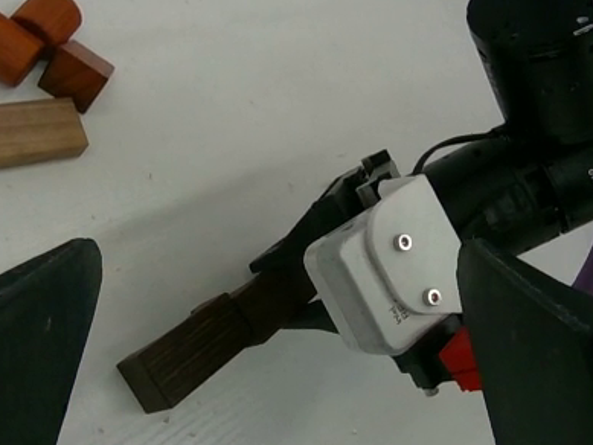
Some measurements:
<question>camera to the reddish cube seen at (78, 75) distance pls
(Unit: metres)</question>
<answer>~0.318 metres</answer>
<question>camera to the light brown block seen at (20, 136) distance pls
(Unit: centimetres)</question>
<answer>~30.0 centimetres</answer>
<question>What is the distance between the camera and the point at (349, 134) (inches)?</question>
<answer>~18.8 inches</answer>
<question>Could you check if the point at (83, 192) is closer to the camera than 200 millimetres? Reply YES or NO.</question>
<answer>NO</answer>
